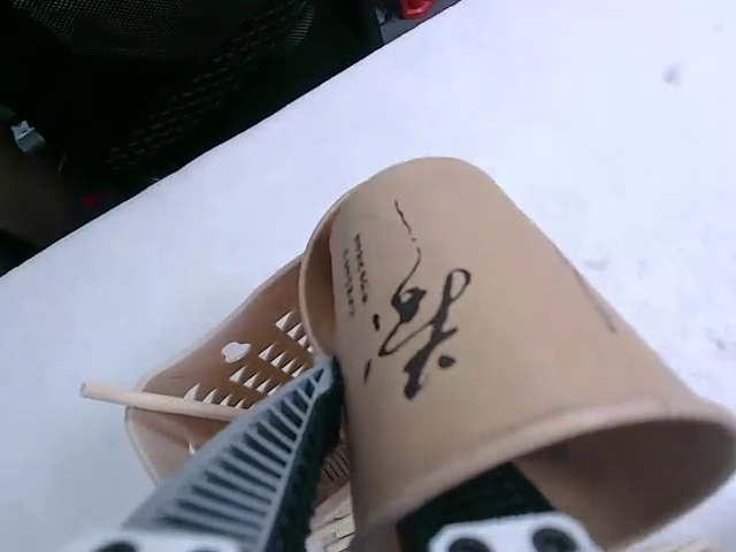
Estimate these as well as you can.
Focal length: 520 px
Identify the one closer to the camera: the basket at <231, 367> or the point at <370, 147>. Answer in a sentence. Of the two, the basket at <231, 367> and the point at <370, 147>, the one nearest the camera is the basket at <231, 367>.
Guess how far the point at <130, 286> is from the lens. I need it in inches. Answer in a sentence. From where the picture was taken, the point at <130, 286> is about 15.2 inches away.
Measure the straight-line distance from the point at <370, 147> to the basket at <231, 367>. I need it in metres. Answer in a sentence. The distance separating the point at <370, 147> and the basket at <231, 367> is roughly 0.227 metres.
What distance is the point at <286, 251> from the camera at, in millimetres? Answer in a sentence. Looking through the camera, the point at <286, 251> is about 372 millimetres away.
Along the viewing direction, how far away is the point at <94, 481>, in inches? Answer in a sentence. The distance between the lens and the point at <94, 481> is 13.5 inches.
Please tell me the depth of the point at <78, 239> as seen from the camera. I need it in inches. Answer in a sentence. The point at <78, 239> appears at a camera distance of 16.1 inches.
